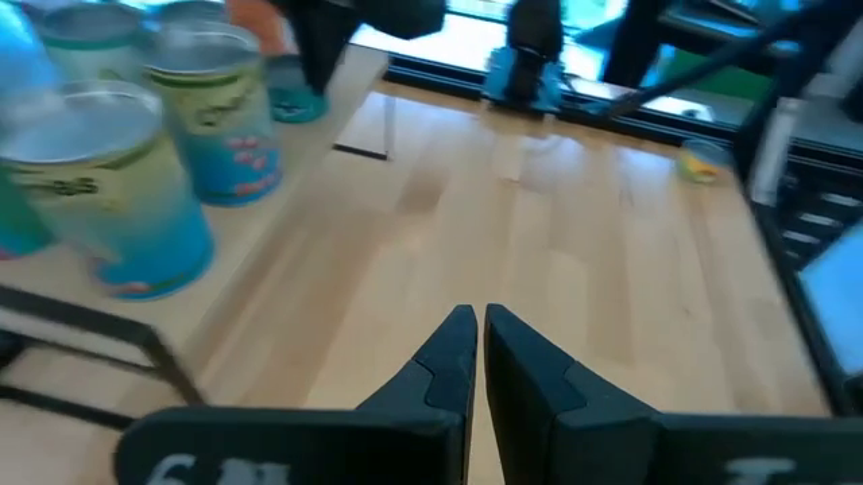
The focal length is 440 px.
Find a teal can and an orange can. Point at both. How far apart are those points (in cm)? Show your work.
Teal can: pixel (88, 154), depth ~ 18.1 cm
Orange can: pixel (262, 22), depth ~ 43.2 cm
Difference across the image ~ 18.7 cm
Depth difference = 43.2 - 18.1 = 25.1 cm
Total distance = sqrt(difference across the image**2 + depth difference**2) = sqrt(18.7**2 + 25.1**2) = 31.3 cm
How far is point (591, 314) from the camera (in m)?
0.458
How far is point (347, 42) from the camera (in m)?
0.347
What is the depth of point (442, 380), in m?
0.066
